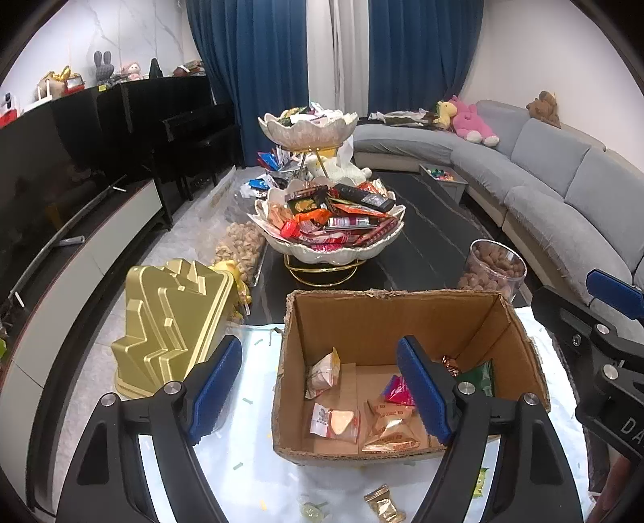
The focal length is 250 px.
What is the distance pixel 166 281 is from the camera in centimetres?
23.2

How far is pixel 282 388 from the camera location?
16.4 cm

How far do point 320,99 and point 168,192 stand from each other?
61.50 inches

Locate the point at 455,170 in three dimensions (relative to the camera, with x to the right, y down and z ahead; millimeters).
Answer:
(978, -738, 1472)

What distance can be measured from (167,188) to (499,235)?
216.1 cm

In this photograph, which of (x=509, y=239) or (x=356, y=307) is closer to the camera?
(x=356, y=307)

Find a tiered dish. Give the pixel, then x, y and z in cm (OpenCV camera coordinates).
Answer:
[330, 233], at (1.8, -6.4, 39.6)

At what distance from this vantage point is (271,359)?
34.1 cm

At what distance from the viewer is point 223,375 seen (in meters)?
0.09

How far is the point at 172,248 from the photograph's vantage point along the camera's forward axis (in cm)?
130.1

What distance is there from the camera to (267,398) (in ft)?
0.97

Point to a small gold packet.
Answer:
[384,509]

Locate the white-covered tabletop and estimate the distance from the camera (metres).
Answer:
(258, 475), 0.215 metres

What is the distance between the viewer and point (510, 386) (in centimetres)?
18.1

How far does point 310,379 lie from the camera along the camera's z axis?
281 millimetres

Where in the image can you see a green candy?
(310, 511)

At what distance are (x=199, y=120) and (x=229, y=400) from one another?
1888 mm

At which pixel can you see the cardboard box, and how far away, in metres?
(519, 354), 0.178 metres

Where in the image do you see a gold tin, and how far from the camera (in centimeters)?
(173, 322), 22.2 centimeters

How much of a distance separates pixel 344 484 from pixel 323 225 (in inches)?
14.79

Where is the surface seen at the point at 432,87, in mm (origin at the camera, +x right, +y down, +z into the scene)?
(1137, -1873, 1772)

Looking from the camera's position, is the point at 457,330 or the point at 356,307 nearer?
the point at 356,307

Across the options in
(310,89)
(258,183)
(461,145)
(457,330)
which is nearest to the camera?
(457,330)
